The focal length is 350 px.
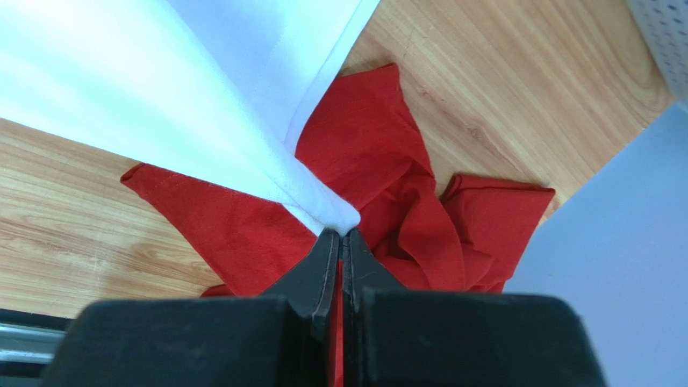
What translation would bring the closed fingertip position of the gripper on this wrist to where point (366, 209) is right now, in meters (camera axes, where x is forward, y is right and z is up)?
(0.078, 0.019, 0.006)

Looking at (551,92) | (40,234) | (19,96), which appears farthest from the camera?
(551,92)

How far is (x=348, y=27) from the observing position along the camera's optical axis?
0.177 meters

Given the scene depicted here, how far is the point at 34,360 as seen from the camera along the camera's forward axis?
0.807ft

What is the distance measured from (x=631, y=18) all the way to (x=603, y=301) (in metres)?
0.247

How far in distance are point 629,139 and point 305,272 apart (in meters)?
0.336

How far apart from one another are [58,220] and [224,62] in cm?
13.2

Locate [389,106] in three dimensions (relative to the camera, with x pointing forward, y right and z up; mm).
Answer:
(193, 28, 48)

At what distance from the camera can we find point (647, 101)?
276 millimetres

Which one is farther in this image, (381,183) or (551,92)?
(551,92)

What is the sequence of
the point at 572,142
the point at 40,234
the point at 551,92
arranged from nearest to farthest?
the point at 40,234 → the point at 551,92 → the point at 572,142

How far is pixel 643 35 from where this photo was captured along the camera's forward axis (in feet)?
0.738

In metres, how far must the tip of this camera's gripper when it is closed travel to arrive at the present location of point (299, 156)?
0.076

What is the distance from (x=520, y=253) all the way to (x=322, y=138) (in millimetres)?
214

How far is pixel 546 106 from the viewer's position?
0.815 feet

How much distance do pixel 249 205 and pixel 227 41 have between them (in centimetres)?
9.8

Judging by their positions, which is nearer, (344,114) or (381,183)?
(344,114)

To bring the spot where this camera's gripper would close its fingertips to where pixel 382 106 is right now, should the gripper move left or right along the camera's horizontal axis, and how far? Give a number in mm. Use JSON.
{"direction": "right", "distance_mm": 25}

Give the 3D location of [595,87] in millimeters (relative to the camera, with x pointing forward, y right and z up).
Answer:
(252, 188, 77)

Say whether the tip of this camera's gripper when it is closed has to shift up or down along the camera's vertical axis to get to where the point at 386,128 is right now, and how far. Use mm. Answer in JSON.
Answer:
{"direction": "up", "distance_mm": 55}

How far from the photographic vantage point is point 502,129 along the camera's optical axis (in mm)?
249

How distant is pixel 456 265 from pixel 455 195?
0.066 meters

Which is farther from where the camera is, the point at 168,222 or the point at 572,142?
the point at 572,142

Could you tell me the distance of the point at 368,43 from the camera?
188 mm

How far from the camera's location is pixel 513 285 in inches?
14.98

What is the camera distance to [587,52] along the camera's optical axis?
0.763 ft

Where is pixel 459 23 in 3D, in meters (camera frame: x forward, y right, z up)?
(0.196, 0.069, 0.096)
